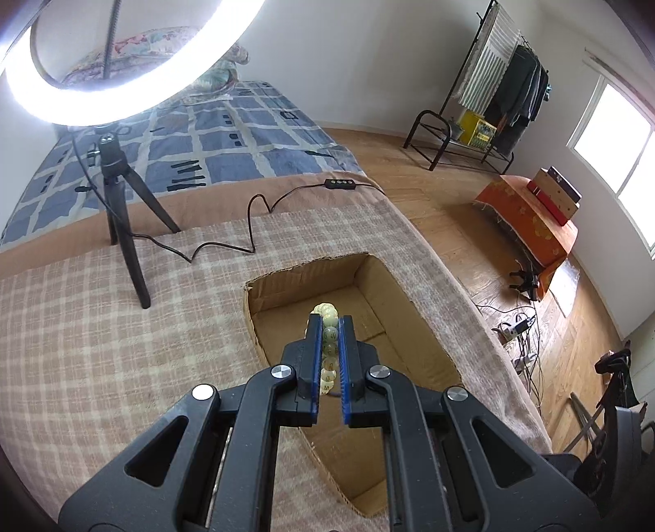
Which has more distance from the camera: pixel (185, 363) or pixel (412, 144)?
Pixel (412, 144).
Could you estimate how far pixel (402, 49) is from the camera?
About 127 centimeters.
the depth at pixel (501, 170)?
About 241 centimeters.
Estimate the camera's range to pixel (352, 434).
About 22 centimeters.
